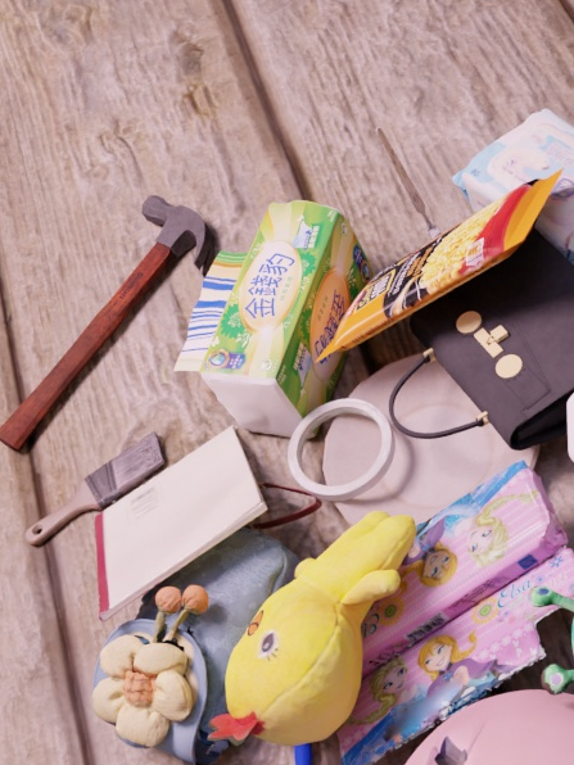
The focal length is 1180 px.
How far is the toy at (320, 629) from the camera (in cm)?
85.6
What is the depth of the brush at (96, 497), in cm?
108.3
